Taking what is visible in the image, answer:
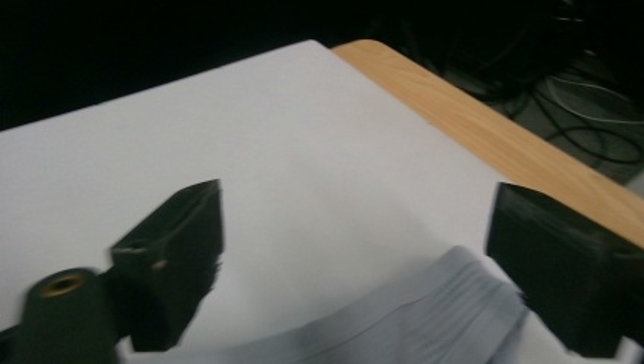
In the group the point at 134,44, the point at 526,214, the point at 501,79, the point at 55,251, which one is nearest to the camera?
the point at 526,214

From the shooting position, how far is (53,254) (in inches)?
8.37

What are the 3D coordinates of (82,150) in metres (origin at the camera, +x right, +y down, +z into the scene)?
(-0.201, -0.027, 0.277)

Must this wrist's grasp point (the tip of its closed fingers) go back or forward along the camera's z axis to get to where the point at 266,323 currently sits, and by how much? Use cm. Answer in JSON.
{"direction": "forward", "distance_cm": 7.4}

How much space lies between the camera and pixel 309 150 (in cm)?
28.0

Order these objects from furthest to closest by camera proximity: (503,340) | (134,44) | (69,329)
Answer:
(134,44)
(503,340)
(69,329)

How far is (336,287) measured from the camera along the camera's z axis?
0.659 feet

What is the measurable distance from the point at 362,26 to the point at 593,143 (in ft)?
3.179

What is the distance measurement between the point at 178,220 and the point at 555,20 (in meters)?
1.675

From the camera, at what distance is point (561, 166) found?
0.299 meters

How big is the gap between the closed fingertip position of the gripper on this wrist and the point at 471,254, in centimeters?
10.6

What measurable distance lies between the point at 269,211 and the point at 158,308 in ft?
0.575

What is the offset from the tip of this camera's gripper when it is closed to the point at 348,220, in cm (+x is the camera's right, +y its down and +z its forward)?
(1.1, 1.9, 12.1)

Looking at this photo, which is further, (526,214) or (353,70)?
(353,70)

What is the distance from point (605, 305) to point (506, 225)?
2.6 centimetres

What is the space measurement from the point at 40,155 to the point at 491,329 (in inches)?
13.64

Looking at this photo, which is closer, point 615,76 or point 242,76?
point 242,76

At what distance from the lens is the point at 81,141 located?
284 millimetres

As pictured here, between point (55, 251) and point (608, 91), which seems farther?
point (608, 91)

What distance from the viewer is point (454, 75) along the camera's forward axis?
143.8 cm

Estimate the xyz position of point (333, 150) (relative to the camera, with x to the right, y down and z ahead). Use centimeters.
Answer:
(1.1, -2.7, 28.0)

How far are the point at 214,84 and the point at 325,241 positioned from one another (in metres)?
0.221

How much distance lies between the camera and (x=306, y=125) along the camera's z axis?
30.2cm

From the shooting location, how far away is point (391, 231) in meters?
0.228

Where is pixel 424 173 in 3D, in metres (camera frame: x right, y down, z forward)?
(0.083, -0.007, 0.264)

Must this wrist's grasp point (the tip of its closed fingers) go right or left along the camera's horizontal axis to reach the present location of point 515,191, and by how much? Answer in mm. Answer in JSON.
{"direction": "right", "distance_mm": 40}

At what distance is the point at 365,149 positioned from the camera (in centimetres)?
28.2
